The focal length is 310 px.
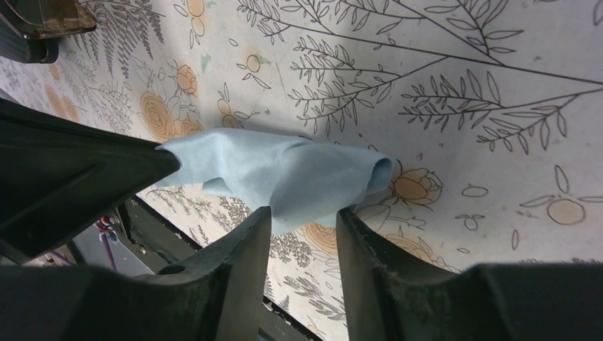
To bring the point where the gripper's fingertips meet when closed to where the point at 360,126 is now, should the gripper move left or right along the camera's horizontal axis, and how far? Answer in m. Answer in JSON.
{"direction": "right", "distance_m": 0.023}

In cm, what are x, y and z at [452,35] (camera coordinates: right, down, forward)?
(4.5, -4.2, 9.2)

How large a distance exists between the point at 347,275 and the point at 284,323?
16.8 cm

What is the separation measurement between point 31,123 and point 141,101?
0.303 feet

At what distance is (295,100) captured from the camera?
0.138 metres

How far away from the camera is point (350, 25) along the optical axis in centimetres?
10.9

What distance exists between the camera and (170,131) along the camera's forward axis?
0.217 m

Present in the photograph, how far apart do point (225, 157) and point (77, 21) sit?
0.463 ft

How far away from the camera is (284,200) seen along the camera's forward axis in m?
0.139

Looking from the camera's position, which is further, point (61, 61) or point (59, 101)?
point (59, 101)

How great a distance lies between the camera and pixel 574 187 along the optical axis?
9.0 centimetres

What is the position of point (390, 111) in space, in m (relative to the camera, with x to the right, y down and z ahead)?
(0.032, -0.023, 0.114)

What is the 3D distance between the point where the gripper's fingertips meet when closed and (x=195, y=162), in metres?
0.069

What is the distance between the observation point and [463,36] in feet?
0.296

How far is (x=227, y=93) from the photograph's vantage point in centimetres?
16.3

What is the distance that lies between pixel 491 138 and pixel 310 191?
0.226 ft

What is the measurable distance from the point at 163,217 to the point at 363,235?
25.8 centimetres

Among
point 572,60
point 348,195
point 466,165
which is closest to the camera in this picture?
point 572,60

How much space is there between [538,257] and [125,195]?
18.7cm

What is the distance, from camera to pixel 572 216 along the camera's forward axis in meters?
0.094

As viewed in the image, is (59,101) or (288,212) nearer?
(288,212)

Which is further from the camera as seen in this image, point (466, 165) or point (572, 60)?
point (466, 165)

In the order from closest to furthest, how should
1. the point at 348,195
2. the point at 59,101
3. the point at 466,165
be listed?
1. the point at 466,165
2. the point at 348,195
3. the point at 59,101

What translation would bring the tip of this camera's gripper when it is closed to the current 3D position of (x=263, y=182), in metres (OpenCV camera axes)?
(-0.020, -0.014, 0.005)

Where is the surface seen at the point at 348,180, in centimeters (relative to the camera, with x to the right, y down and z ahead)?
(1.8, 0.2, 12.3)

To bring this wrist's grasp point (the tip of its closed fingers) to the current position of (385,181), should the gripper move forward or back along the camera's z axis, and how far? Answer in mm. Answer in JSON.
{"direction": "back", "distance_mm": 25}

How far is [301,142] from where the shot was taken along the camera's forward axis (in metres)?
0.140
